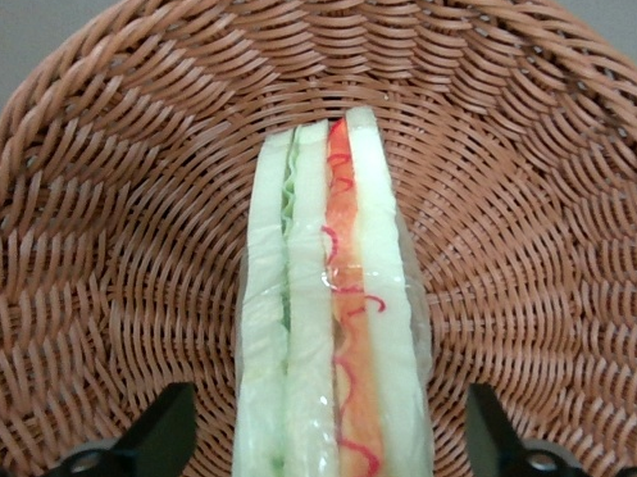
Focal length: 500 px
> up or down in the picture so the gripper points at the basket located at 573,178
Up.
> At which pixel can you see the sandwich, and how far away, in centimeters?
330,345, 13.3cm
